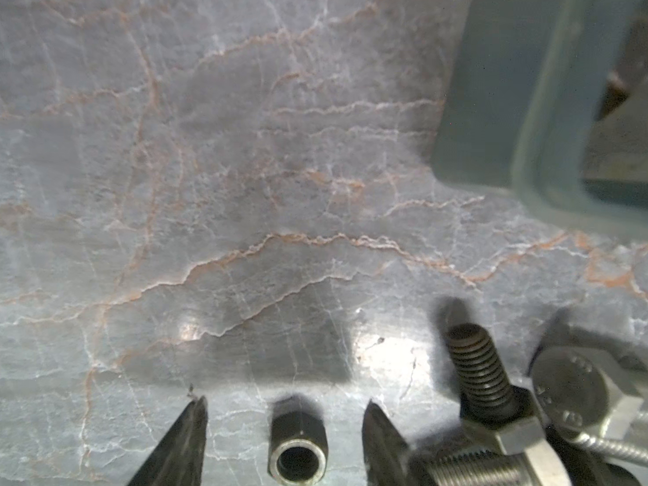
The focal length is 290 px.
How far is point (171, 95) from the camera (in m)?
0.083
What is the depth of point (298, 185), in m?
0.089
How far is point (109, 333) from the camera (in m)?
0.100
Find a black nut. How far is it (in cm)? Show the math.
Location: (299, 436)
Endpoints: (270, 447), (327, 451)
Size in the image = √((327 - 270)² + (451 - 447)²) = 57 px
Actual size ≈ 2.0 cm
Distance = focal length × actual size / size in the image = 290 × 2.0 / 57 = 10.2 cm
